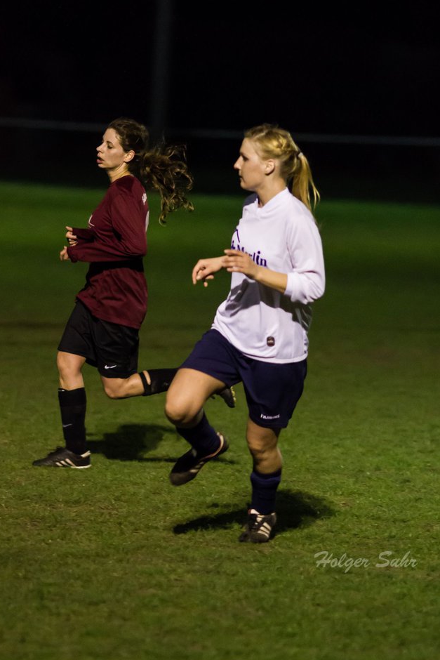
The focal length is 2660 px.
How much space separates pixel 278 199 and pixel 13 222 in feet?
100

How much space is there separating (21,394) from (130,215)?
4.24m

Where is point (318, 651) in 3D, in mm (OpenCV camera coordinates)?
(299, 977, 8077)

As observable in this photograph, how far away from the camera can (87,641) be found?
319 inches

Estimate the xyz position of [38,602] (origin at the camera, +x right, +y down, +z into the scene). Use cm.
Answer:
(-60, 90, 881)

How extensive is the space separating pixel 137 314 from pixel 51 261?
20.8 m

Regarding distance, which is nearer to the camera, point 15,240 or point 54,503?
point 54,503

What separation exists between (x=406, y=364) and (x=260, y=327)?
33.4ft

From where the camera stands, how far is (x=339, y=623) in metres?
8.62

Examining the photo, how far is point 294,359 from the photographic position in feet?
33.5

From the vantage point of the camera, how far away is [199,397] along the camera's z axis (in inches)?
405

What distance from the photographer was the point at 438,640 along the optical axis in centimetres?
838

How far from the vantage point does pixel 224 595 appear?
908 cm

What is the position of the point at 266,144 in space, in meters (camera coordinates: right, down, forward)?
(0.18, -0.71, 10.13)

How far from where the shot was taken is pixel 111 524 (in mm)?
10818

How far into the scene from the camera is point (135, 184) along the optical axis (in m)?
12.8

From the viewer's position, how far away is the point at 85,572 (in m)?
9.51

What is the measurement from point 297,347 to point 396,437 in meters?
4.76

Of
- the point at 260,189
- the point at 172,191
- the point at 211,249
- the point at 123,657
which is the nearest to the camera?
the point at 123,657

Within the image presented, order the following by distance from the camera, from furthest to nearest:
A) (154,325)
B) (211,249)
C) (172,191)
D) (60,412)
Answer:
(211,249), (154,325), (60,412), (172,191)

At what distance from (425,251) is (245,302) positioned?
2987cm

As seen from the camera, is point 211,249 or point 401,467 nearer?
point 401,467

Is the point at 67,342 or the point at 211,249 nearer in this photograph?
the point at 67,342
